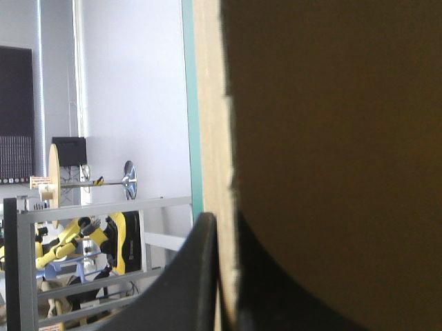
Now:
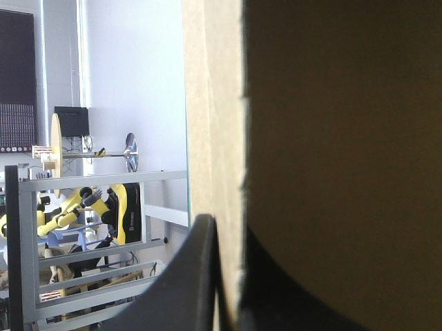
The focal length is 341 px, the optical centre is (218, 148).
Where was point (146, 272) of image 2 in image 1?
hidden
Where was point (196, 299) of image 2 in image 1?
on the gripper
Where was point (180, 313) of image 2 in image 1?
on the gripper
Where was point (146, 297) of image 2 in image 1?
on the gripper
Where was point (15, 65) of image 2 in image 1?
[13, 98]
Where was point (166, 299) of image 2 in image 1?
on the gripper
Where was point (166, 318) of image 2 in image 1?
on the gripper
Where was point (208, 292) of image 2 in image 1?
on the gripper
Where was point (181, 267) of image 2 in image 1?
on the gripper
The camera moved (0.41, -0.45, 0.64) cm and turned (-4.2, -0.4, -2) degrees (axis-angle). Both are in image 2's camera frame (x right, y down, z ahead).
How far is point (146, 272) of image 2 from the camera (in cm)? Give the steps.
In image 1: hidden, so can't triangulate
Estimated depth: about 207.3 cm
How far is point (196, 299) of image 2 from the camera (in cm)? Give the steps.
In image 1: it moves with the camera, so can't triangulate
Estimated depth: about 6.8 cm
